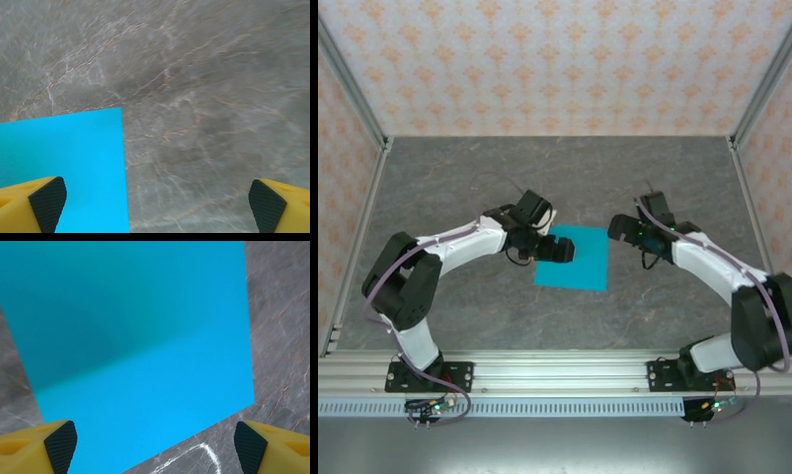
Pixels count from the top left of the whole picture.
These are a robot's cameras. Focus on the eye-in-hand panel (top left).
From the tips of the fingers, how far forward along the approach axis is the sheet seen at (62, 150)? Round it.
10cm
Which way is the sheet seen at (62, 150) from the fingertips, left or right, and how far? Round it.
left by 10cm
